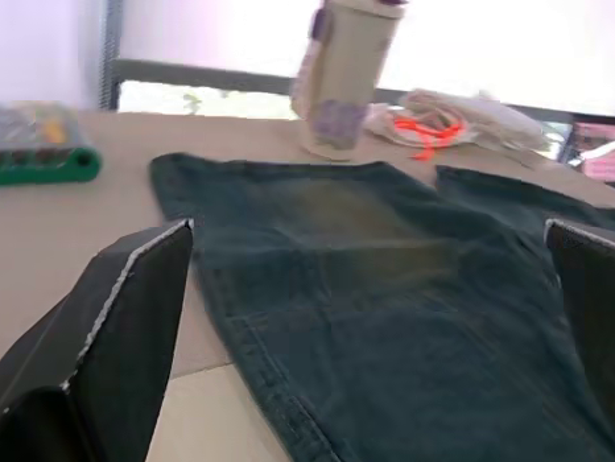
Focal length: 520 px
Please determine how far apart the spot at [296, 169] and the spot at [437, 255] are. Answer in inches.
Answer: 7.0 in
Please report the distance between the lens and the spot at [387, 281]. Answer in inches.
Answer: 14.2 in
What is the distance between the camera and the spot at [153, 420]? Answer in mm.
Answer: 83 mm
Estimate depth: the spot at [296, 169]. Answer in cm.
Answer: 51.8 cm
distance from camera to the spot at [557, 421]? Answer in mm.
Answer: 267 mm
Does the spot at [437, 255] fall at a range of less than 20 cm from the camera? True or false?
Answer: False
